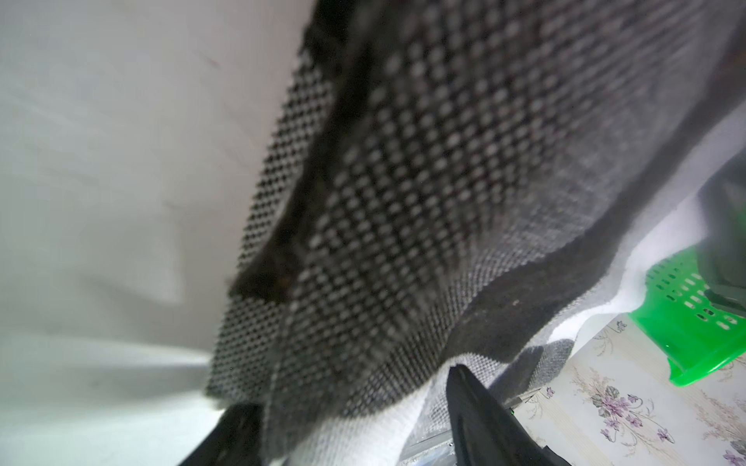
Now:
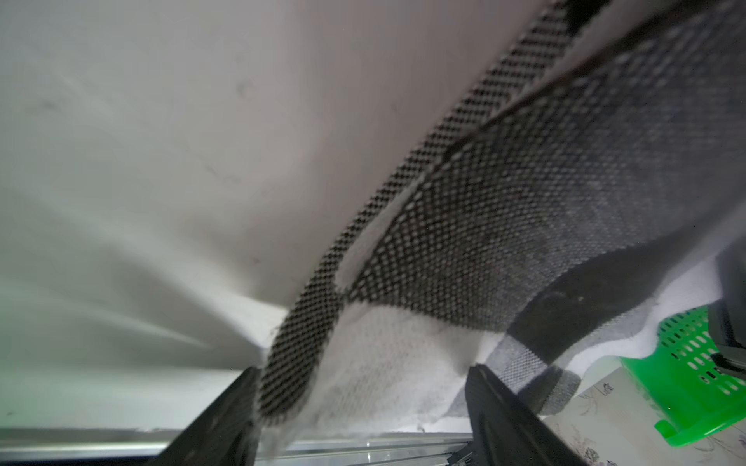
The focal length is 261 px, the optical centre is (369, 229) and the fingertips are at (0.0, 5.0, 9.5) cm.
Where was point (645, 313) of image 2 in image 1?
[618, 279]
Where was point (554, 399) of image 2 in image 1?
[544, 371]
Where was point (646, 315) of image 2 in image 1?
[619, 280]
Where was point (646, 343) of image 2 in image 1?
[629, 300]
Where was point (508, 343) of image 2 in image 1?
[450, 363]
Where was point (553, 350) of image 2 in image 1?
[512, 346]
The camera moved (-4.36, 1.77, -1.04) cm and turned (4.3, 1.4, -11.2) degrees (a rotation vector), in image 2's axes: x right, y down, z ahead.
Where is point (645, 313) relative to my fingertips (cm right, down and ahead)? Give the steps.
In image 1: (618, 279)
Lens distortion: small
With the camera's turn undone = (618, 279) rotated by (-4.3, -1.4, 11.2) degrees = (596, 345)
Parallax in x = 596 − 645 = -49 px
Pixels from centre = 596 − 369 = 227 px
Depth = (focal length × move right − pixels from centre × move ahead) ÷ parallax = (261 × (-4.36) − 227 × (-1.04)) ÷ (-49) = (-1137.96 − (-236.08)) ÷ (-49) = -901.88 ÷ (-49) = 18.4 cm
Right of the camera ≈ 19.5 cm
Down from the camera ≈ 5.6 cm
From the fingertips = (right, down, depth) − fingertips = (19.5, 5.6, 18.4) − (0.0, 5.0, 9.5) = (19.5, 0.6, 8.9) cm
If I closed now, would that point be between the fingertips? no
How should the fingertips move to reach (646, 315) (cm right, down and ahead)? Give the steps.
In image 1: (619, 280)
Lens distortion: small
With the camera's turn undone = (619, 280) rotated by (-4.3, -1.4, 11.2) degrees = (597, 347)
Parallax in x = 597 − 646 = -49 px
Pixels from centre = 597 − 369 = 228 px
Depth = (focal length × move right − pixels from centre × move ahead) ÷ parallax = (261 × (-4.36) − 228 × (-1.04)) ÷ (-49) = (-1137.96 − (-237.12)) ÷ (-49) = -900.84 ÷ (-49) = 18.4 cm
Right of the camera ≈ 19.6 cm
Down from the camera ≈ 5.7 cm
From the fingertips = (right, down, depth) − fingertips = (19.6, 5.7, 18.4) − (0.0, 5.0, 9.5) = (19.6, 0.7, 8.9) cm
If I closed now, would that point be between the fingertips? no
